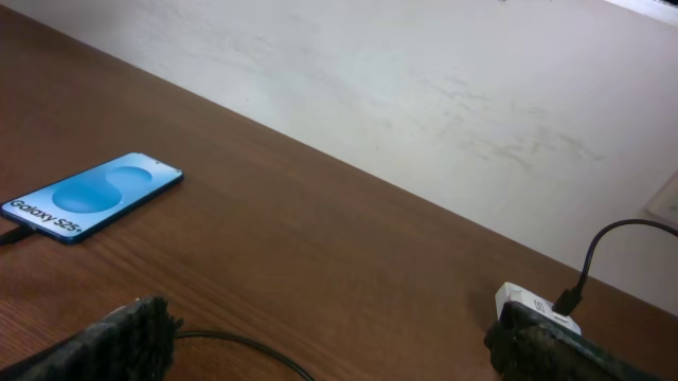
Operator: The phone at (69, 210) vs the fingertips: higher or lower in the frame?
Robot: Higher.
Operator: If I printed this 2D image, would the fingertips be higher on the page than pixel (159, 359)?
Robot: Yes.
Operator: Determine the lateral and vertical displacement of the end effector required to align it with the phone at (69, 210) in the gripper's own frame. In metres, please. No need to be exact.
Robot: Left 0.25 metres, then down 0.08 metres.
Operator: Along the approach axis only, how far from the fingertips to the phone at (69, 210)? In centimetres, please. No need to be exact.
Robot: 20 centimetres.
